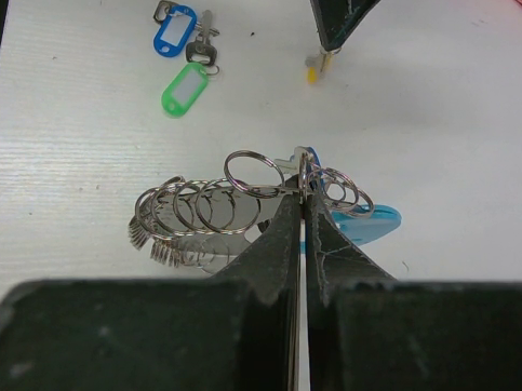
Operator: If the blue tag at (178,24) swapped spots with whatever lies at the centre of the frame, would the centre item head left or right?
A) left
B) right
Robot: A
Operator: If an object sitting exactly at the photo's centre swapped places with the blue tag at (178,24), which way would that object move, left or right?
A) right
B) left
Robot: B
